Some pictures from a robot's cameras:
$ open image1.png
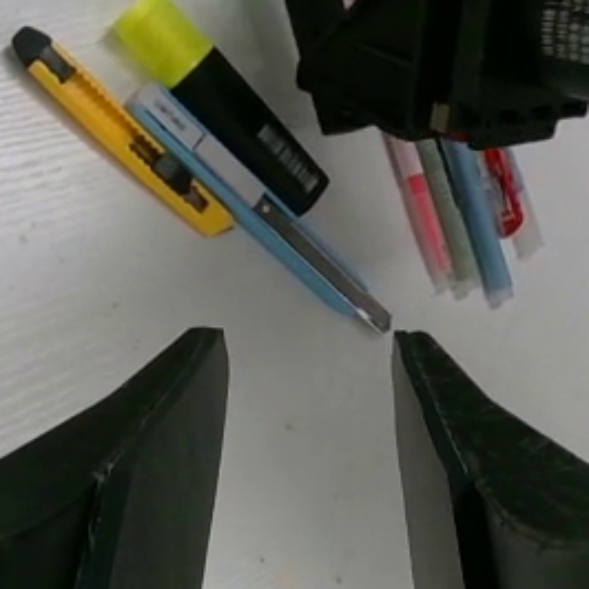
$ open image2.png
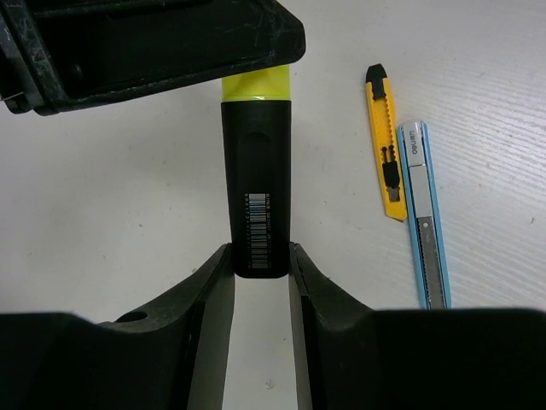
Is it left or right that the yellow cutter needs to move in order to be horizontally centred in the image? left
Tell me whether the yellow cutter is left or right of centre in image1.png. left
